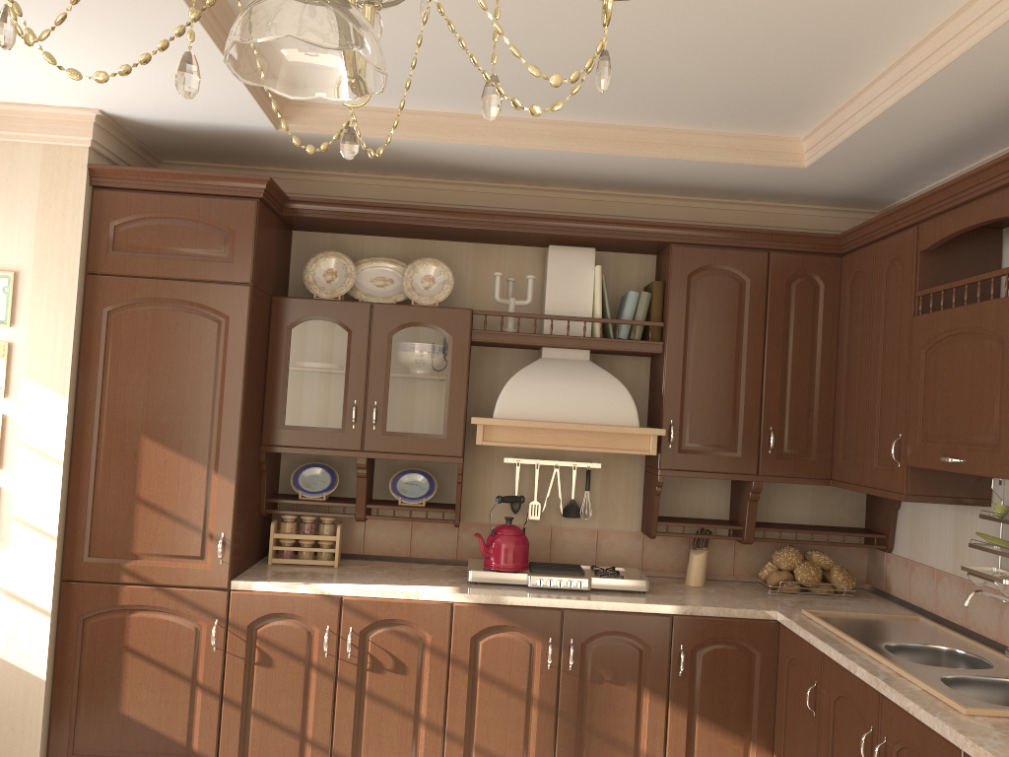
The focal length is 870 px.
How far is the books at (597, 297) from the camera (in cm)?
372.6
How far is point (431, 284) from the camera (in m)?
3.600
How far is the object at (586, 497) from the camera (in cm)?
378.5
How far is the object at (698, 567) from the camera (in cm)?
368.8
